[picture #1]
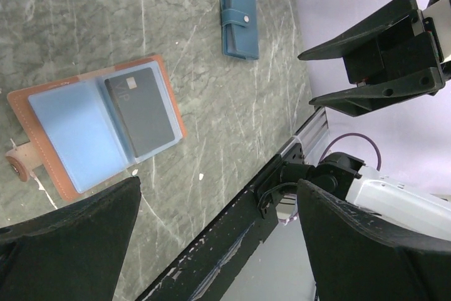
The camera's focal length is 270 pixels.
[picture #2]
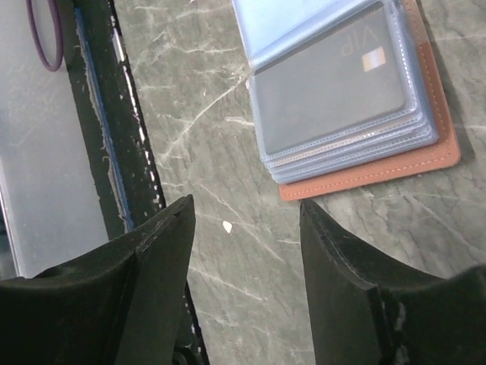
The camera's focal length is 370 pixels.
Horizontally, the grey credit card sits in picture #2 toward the right.
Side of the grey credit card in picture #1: left.
